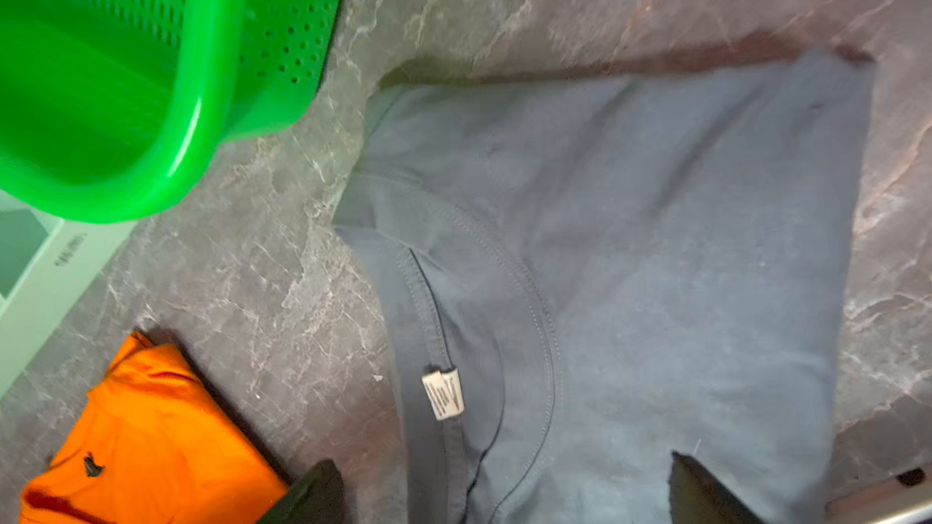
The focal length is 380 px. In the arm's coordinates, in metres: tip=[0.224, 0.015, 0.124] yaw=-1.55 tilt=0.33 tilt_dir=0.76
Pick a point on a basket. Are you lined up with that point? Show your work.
Basket: pixel (145, 46)
Going straight down, the gripper lands at: (545, 333)
Gap right in the image ≈ -0.230 m
Gap up in the image ≈ 0.134 m
Image right, in the arm's axes = (cos(yaw), sin(yaw)) = (cos(-1.55), sin(-1.55)) = (0.021, -1.000)
Image up, in the arm's axes = (-sin(yaw), cos(yaw)) = (1.000, 0.021)
Move = gap right × image right + gap up × image up = -0.230 × (0.021, -1.000) + 0.134 × (1.000, 0.021) = (0.129, 0.233) m
Target = tip + move = (0.224, 0.015) + (0.129, 0.233) = (0.353, 0.248) m
Distance to move = √(0.129² + 0.233²) = 0.266 m
Lined up (within 0.02 m)? 0.266 ≥ 0.02, so no
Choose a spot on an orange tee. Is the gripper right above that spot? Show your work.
Orange tee: pixel (156, 485)
Going straight down, the gripper lands at: (545, 333)
Gap right in the image ≈ -0.285 m
Gap up in the image ≈ -0.142 m
Image right, in the arm's axes = (cos(yaw), sin(yaw)) = (cos(-1.55), sin(-1.55)) = (0.021, -1.000)
Image up, in the arm's axes = (-sin(yaw), cos(yaw)) = (1.000, 0.021)
Move = gap right × image right + gap up × image up = -0.285 × (0.021, -1.000) + (-0.142) × (1.000, 0.021) = (-0.148, 0.282) m
Target = tip + move = (0.224, 0.015) + (-0.148, 0.282) = (0.076, 0.297) m
Distance to move = √((-0.148)² + 0.282²) = 0.318 m
Lined up (within 0.02 m)? 0.318 ≥ 0.02, so no
